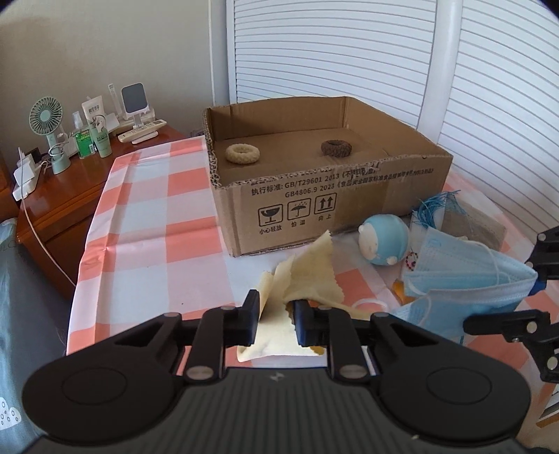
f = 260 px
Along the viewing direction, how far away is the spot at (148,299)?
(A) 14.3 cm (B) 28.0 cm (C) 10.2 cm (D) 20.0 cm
D
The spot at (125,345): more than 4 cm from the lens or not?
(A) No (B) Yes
B
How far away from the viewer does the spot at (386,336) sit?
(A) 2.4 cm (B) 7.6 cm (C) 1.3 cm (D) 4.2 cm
B
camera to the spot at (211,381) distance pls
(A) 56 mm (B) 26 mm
A
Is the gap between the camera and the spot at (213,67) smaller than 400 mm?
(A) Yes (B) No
B
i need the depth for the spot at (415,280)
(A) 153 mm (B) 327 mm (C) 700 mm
A
